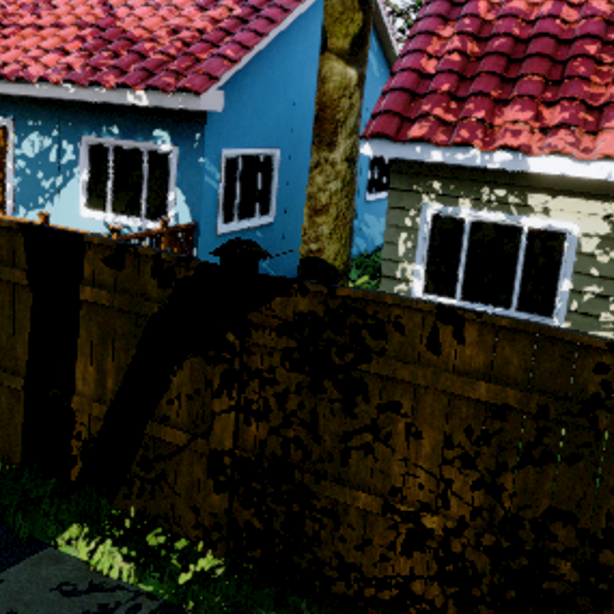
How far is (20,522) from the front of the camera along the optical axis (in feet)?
19.5

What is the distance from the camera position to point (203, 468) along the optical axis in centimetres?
575

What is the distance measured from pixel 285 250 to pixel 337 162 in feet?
25.2

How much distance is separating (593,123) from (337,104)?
152 inches

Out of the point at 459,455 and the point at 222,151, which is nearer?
the point at 459,455

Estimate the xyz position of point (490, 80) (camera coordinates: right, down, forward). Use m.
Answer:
(2.40, -3.01, 8.93)

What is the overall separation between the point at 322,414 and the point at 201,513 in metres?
1.51

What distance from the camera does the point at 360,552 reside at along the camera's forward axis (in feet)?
17.3

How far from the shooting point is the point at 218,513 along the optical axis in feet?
18.6

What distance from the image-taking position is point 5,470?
6660mm

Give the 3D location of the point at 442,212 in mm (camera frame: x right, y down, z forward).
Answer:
(1826, -1322, 9325)

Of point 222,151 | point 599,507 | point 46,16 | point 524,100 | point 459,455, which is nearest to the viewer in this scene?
point 599,507

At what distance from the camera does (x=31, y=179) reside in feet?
39.9

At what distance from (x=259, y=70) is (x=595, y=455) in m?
9.04

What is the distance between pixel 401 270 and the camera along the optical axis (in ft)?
32.0

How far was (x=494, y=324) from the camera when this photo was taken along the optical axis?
4.47m

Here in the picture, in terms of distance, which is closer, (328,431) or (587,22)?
(328,431)

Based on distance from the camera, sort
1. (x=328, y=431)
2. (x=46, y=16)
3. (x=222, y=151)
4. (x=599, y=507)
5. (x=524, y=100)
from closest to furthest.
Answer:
(x=599, y=507) → (x=328, y=431) → (x=524, y=100) → (x=222, y=151) → (x=46, y=16)

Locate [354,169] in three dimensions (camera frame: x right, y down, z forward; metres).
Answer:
(0.43, -1.31, 6.35)

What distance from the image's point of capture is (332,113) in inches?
238

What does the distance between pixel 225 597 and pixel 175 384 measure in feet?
5.40

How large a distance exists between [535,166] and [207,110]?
4.94 meters

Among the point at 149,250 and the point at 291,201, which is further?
the point at 291,201
